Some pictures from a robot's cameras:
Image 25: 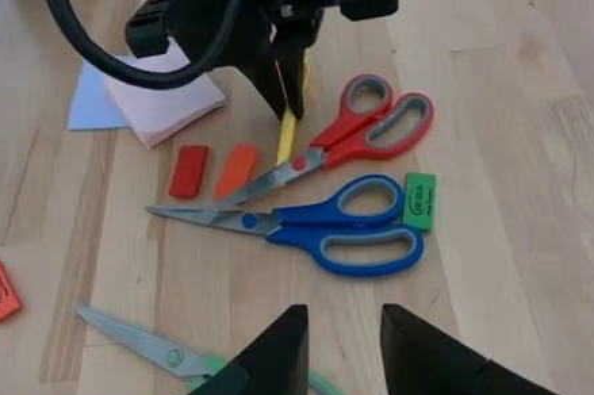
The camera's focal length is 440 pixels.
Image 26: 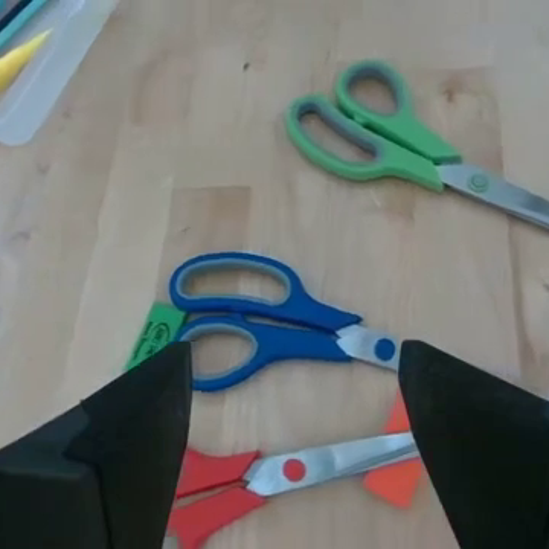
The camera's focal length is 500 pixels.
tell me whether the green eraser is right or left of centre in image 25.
Right.
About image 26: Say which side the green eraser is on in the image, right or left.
Left.
